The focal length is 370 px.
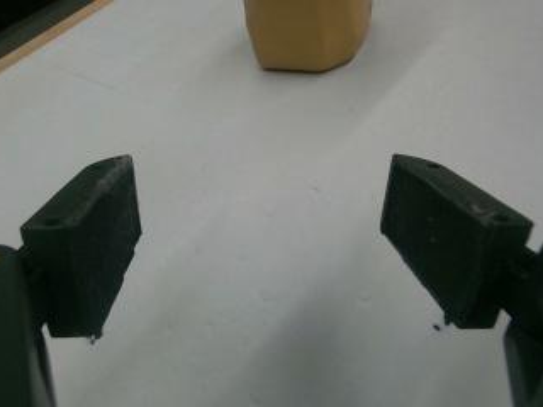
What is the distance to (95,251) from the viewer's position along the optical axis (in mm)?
80

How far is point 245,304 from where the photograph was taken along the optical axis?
0.468ft

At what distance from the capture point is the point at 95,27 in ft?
1.15

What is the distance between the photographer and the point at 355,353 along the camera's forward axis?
0.12m

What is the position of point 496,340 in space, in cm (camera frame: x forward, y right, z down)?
(12.1, 7.1, 4.3)

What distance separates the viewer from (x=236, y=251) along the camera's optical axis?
0.16m

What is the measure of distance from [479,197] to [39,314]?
96 mm

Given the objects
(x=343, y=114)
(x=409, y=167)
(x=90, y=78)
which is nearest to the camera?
(x=409, y=167)

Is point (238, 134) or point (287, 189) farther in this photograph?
point (238, 134)

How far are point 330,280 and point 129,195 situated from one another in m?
0.08

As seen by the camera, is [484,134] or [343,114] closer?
[484,134]

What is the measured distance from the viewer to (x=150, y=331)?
5.57 inches

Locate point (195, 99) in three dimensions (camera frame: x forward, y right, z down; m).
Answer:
(0.237, -0.050, -0.068)

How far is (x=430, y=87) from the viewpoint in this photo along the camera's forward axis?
0.664 feet

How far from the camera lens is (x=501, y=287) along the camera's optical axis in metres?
0.08

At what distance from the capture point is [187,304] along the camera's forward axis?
0.480 feet

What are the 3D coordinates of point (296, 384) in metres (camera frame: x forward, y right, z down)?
(0.122, 0.008, 0.060)

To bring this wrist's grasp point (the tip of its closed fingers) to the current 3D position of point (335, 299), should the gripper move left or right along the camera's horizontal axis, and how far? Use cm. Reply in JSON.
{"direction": "right", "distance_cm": 2.7}

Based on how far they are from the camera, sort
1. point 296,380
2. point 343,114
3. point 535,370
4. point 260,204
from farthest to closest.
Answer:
point 343,114 > point 260,204 > point 296,380 > point 535,370

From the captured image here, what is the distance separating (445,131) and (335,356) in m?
0.12

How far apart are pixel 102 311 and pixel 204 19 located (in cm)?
29.3

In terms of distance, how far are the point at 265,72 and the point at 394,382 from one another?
0.634 ft

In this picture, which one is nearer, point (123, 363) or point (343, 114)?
point (123, 363)

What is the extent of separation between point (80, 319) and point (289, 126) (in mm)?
153

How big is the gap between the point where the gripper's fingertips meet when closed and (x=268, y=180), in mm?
73

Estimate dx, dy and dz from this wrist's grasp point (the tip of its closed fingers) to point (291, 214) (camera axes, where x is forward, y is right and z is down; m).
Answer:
(0.058, 0.012, 0.009)

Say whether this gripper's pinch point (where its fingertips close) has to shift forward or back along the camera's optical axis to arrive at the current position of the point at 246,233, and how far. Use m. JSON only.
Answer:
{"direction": "forward", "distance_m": 0.056}
